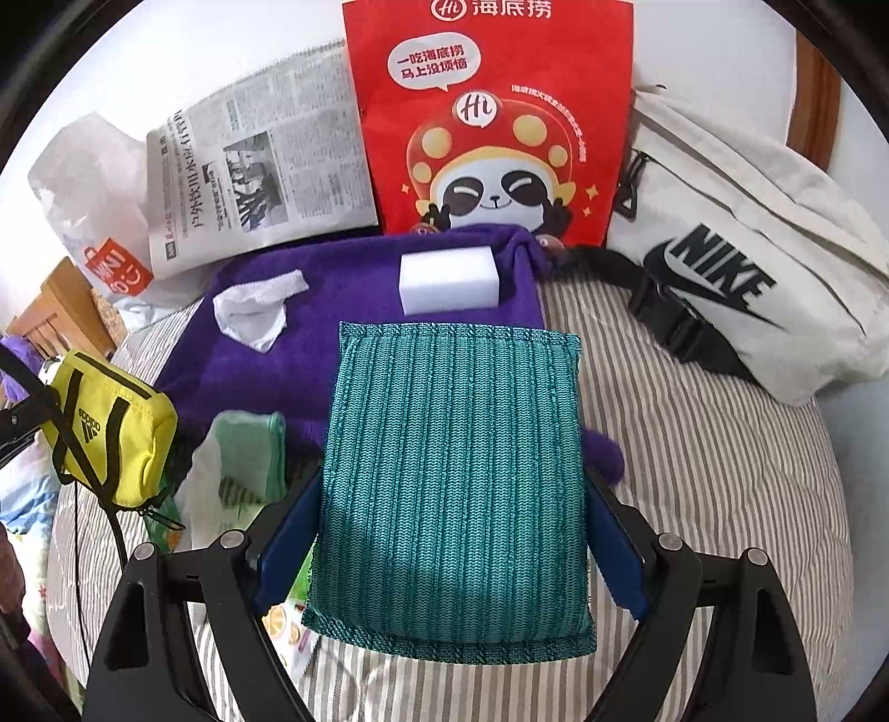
Query: Find the true width of the white sponge block.
Options: 35.6 cm | 8.1 cm | 74.8 cm | 16.9 cm
Result: 8.1 cm
Query: Need to know the nearer one: the crumpled white cloth or the red panda paper bag.
Options: the red panda paper bag | the crumpled white cloth
Result: the red panda paper bag
Query: Work out how far the white sponge block is from the camera's viewpoint.
Options: 16.1 cm | 5.9 cm | 9.7 cm | 26.7 cm
Result: 26.7 cm
